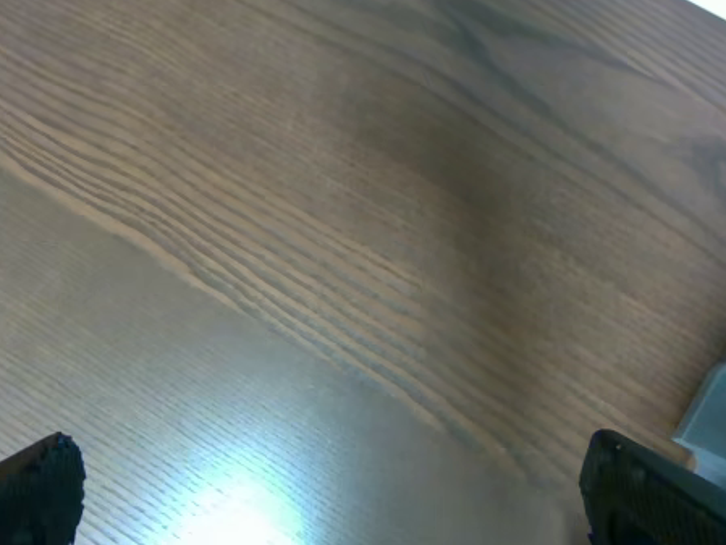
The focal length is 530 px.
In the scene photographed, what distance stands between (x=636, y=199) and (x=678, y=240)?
3.9 cm

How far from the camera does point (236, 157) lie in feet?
1.186

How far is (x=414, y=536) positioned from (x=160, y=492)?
169mm

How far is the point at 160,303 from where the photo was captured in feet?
1.140

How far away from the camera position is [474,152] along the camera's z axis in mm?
373

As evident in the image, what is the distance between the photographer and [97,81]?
0.361 meters

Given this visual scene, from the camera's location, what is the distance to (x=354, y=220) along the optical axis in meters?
0.362

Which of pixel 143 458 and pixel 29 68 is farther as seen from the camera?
pixel 29 68

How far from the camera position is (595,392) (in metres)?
0.361

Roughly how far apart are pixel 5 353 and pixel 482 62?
38.9 cm

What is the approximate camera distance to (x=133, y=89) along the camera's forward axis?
36.2 centimetres

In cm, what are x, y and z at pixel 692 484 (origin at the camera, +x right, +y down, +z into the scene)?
(4.5, 2.9, 7.5)

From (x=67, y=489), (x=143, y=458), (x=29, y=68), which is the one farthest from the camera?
(x=29, y=68)

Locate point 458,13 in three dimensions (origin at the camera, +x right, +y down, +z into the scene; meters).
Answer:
(0.068, -0.186, 0.384)

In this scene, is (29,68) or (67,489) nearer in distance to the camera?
(67,489)

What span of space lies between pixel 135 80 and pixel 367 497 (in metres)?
0.330

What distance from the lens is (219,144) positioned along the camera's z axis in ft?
1.187

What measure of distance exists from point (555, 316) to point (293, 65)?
25.2cm

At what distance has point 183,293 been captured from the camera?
349 millimetres

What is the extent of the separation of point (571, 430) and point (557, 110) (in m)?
0.220

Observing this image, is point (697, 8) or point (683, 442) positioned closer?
point (683, 442)

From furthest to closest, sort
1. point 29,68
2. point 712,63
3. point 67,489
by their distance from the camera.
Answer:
point 712,63
point 29,68
point 67,489

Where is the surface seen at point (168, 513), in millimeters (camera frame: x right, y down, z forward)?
(-128, 158, 333)
